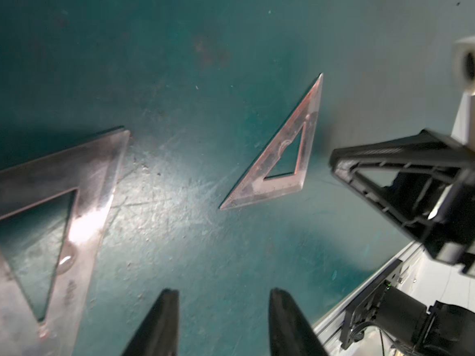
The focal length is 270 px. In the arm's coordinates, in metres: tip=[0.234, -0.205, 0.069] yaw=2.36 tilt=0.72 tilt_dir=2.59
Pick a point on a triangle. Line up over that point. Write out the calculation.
Triangle: pixel (255, 188)
Spot straight below the gripper: (149, 229)
Error right in the image ≈ 0.076 m
Error up in the image ≈ -0.002 m
Image right, in the arm's axes = (cos(yaw), sin(yaw)) = (cos(2.36), sin(2.36)) = (-0.710, 0.704)
Image up, in the arm's axes = (-sin(yaw), cos(yaw)) = (-0.704, -0.710)
Move = error right × image right + error up × image up = 0.076 × (-0.710, 0.704) + (-0.002) × (-0.704, -0.710) = (-0.053, 0.055) m
Target = tip + move = (0.234, -0.205) + (-0.053, 0.055) = (0.181, -0.150) m
Length of the move = √((-0.053)² + 0.055²) = 0.076 m
Already lined up (within 0.02 m)? 0.076 ≥ 0.02, so no
